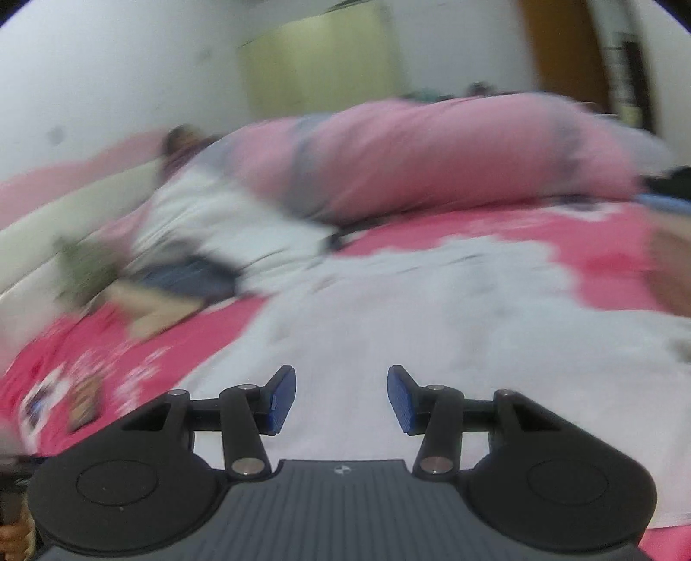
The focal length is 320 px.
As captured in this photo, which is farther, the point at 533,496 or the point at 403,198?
the point at 403,198

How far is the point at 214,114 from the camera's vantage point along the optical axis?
5.384 ft

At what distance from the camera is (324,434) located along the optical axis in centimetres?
28.3

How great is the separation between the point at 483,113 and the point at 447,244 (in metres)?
0.328

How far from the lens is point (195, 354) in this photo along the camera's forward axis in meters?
0.465

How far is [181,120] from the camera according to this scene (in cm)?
140.6

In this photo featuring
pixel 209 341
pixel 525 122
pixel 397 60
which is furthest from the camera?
pixel 397 60

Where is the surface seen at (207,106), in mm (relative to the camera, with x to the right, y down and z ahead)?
(-815, -1138, 1577)

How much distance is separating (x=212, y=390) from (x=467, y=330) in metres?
0.303

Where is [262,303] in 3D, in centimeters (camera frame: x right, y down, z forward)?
(-14.8, 1.2, 57.9)

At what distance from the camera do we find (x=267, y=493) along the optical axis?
49 millimetres

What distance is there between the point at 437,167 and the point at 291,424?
0.579 metres

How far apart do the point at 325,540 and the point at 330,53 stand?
7.625 ft

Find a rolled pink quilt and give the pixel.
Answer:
(423, 156)

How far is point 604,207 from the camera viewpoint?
0.588m

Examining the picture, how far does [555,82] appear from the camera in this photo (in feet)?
4.604

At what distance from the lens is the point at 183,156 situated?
111.7 cm

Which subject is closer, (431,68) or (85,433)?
(85,433)
